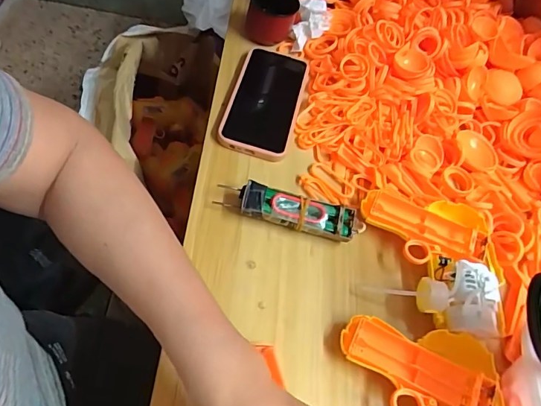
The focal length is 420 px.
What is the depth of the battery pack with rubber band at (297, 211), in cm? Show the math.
Endpoints: (217, 186), (364, 227)
True size: about 15.1 cm
Size in the image = sqrt((364 - 217)^2 + (227 - 186)^2) = 153 px
Distance from the camera = focal length * true size / size in the image = 420 * 15.1 / 153 = 41.5 cm
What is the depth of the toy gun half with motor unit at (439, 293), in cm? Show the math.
Endpoints: (387, 190), (477, 336)
True size: about 15.9 cm
Size in the image = sqrt((477 - 387)^2 + (336 - 190)^2) = 172 px
Distance from the camera = focal length * true size / size in the image = 420 * 15.9 / 172 = 38.8 cm
